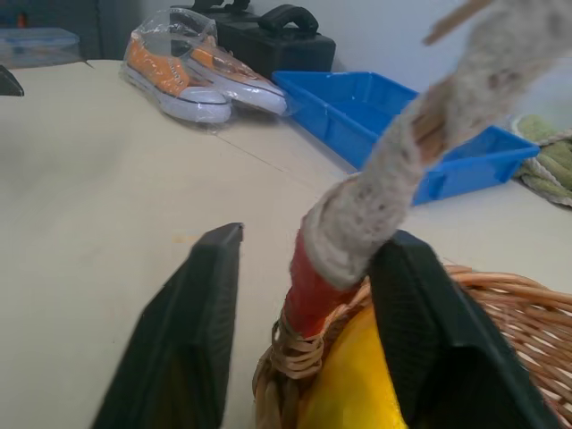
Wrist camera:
the spot at (x=88, y=238) observed depth = 12.5 in
camera range to the spot at (x=289, y=308) = 4.2 in
the spot at (x=196, y=279) distance to camera = 2.7 in
the spot at (x=396, y=206) depth from viewpoint = 2.9 in
measured distance the spot at (x=396, y=206) to the spot at (x=453, y=293) = 0.8 in
